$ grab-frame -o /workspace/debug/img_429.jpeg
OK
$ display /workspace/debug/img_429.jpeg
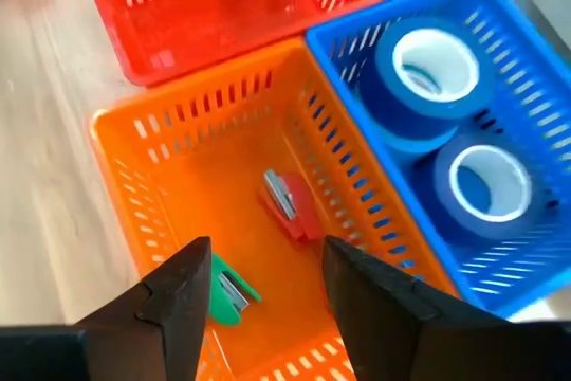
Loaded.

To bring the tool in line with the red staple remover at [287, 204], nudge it right.
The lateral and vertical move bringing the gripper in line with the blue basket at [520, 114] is 14.7 cm to the right and 2.9 cm up.
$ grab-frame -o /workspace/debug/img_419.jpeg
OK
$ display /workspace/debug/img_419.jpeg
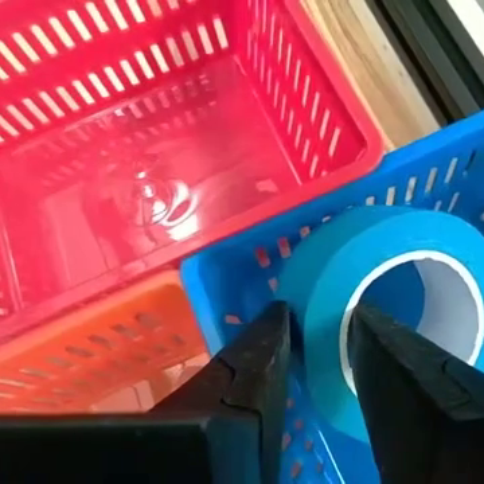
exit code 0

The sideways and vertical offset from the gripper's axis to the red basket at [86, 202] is 9.3 cm to the left and 0.7 cm up.
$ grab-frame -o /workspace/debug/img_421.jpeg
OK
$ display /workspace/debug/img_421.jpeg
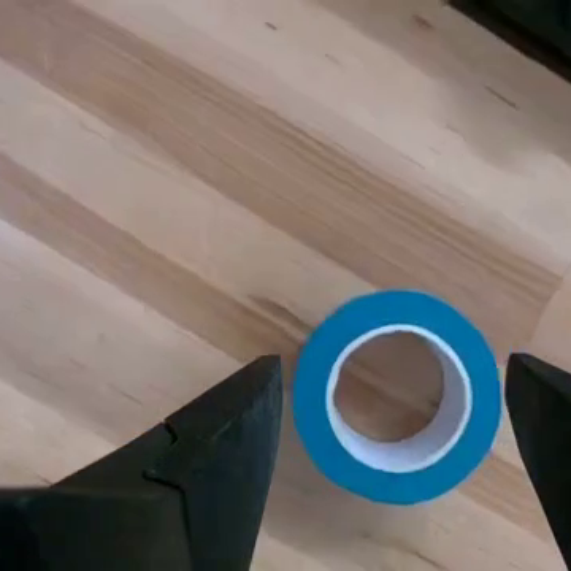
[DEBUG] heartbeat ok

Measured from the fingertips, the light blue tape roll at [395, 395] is 6.2 cm away.
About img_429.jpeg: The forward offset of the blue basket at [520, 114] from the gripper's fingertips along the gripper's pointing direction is 9.8 cm.
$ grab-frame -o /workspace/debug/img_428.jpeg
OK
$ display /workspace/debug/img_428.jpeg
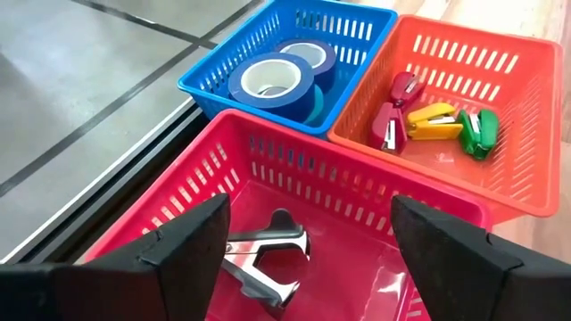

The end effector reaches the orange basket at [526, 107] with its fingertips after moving 15.2 cm to the right, 2.5 cm up and 10.0 cm forward.
